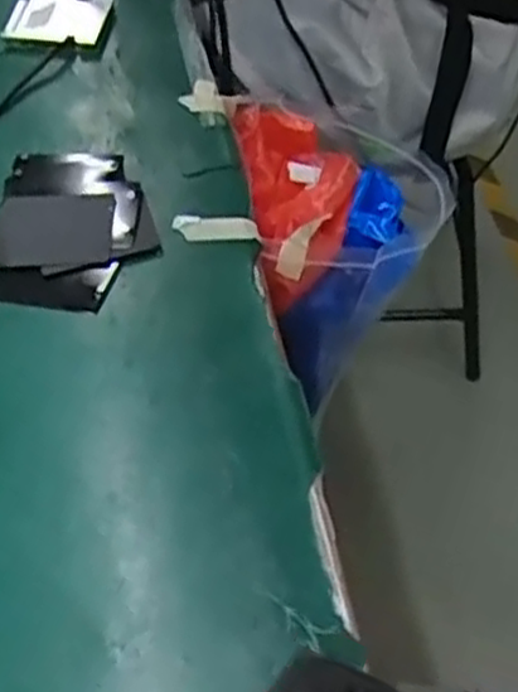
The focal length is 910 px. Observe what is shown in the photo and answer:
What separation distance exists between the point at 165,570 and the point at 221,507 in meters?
0.04

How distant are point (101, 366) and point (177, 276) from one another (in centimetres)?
8.0

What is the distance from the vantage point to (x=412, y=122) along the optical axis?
865 mm

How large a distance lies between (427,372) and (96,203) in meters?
0.73

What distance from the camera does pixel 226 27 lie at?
86.7 centimetres

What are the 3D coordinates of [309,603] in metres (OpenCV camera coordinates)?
(0.026, 0.130, 0.459)

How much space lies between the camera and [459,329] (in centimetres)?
119.1

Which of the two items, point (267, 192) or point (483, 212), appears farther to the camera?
point (483, 212)

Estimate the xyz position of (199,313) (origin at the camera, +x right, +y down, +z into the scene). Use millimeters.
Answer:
(-37, -20, 564)

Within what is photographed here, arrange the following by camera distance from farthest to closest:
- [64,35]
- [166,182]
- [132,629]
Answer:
[64,35] > [166,182] > [132,629]

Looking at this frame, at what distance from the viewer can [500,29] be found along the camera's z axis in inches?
32.51

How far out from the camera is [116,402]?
533mm

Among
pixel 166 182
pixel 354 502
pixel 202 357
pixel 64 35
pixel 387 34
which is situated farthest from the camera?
pixel 354 502

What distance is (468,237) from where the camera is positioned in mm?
1082

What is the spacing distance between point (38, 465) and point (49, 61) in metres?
0.34

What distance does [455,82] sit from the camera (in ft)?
2.85

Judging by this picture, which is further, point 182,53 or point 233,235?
point 182,53

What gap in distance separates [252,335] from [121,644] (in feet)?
0.64

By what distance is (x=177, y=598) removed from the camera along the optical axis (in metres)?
0.46

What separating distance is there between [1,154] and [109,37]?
0.457ft

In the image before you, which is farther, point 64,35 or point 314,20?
point 314,20

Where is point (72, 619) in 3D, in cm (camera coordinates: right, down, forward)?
(-9.5, 13.9, 46.1)

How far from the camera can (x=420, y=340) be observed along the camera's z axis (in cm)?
121.5
